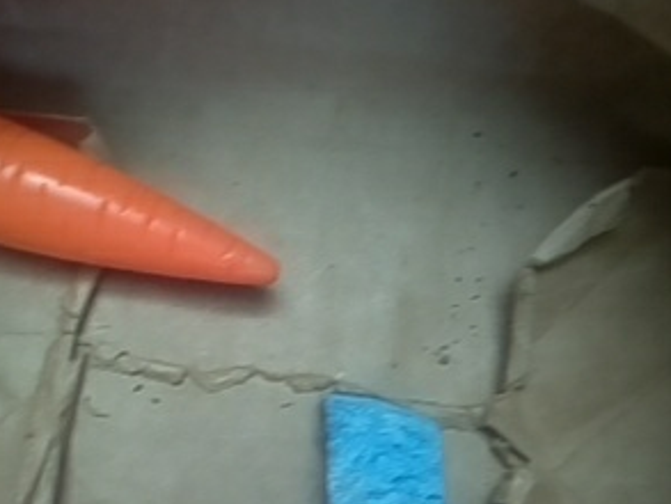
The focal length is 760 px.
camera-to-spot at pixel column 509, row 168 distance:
200 mm
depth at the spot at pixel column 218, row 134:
192 mm
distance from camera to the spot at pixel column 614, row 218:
179 mm
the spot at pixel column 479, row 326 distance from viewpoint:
192 mm
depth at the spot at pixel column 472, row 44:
193 mm
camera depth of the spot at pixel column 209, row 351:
181 mm
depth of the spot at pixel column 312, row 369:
184 mm
